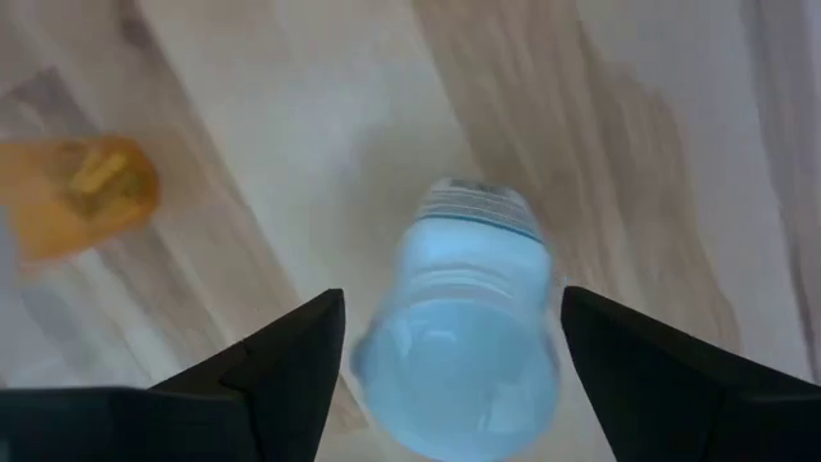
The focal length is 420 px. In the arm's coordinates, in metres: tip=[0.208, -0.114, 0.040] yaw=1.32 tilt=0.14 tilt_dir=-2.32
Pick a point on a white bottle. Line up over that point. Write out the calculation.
White bottle: pixel (461, 336)
Going straight down, the gripper lands at: (453, 307)
Offset right in the picture: about 0.002 m
Offset up in the picture: about 0.011 m, after correcting for the viewing angle (in raw pixels, the point is below the landing spot)
Picture right, in the arm's axes = (cos(yaw), sin(yaw)) = (cos(1.32), sin(1.32)) = (0.248, 0.969)
Picture up, in the arm's axes = (-sin(yaw), cos(yaw)) = (-0.969, 0.248)
Move = offset right * picture right + offset up * picture up = 0.002 * (0.248, 0.969) + 0.011 * (-0.969, 0.248) = (-0.010, 0.005) m
New position = tip + move = (0.208, -0.114) + (-0.010, 0.005) = (0.198, -0.109) m
Distance to move = sqrt((-0.010)^2 + 0.005^2) = 0.011 m
Already lined up (within 0.02 m)? 0.011 < 0.02, so yes
